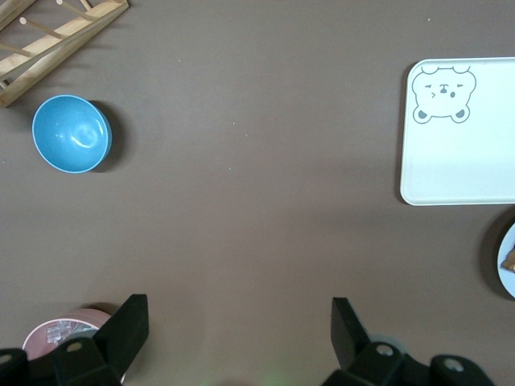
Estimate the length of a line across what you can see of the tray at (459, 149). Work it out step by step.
Real size ≈ 26.8 cm
Edge pixels: (457, 59), (457, 203)
Size in the image = 203 − 59 = 144 px
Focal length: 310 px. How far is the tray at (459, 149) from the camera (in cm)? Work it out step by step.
Depth = focal length × real size ÷ size in the image = 310 × 26.8 ÷ 144 = 57.7 cm
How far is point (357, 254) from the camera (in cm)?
63.2
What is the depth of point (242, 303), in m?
0.66
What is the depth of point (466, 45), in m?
0.55
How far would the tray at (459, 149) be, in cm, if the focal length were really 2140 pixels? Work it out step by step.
Depth = focal length × real size ÷ size in the image = 2140 × 26.8 ÷ 144 = 398.3 cm
